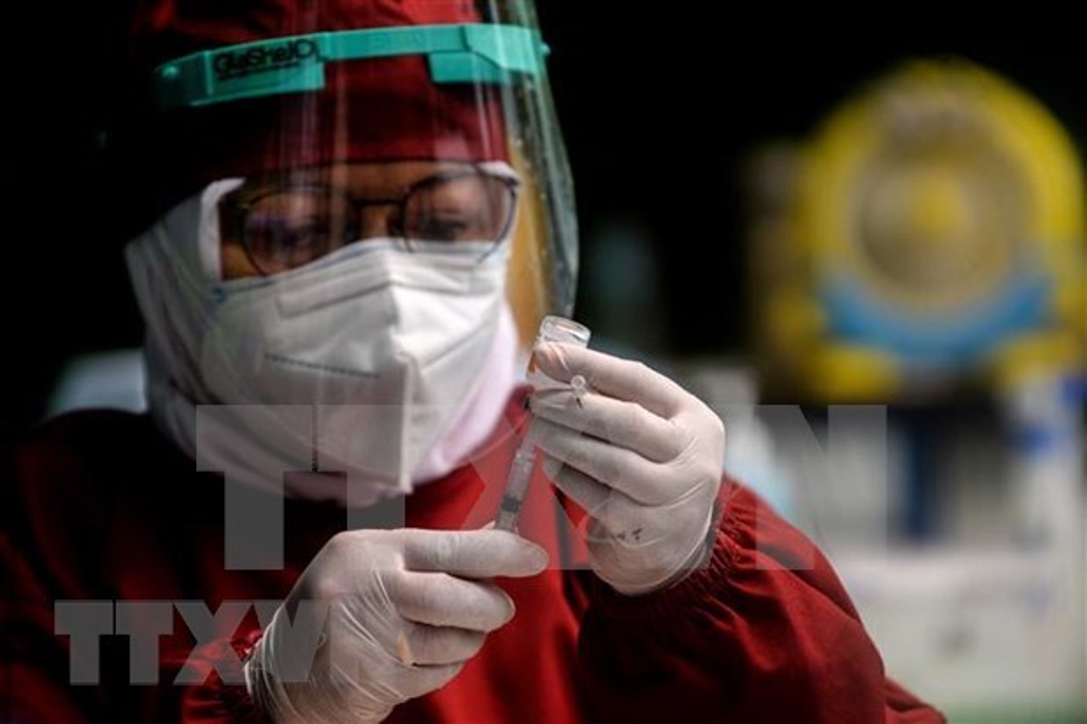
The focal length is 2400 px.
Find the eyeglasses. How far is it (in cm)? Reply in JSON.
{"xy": [339, 218], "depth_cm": 110.3}
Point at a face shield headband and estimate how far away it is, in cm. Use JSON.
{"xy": [348, 44], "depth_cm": 109.7}
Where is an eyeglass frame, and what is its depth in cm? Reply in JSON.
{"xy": [381, 200], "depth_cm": 110.9}
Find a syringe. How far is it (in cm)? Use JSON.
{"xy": [526, 447], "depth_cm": 102.8}
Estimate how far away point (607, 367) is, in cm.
100.2
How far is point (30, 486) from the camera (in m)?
1.200
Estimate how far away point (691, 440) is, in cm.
102.2
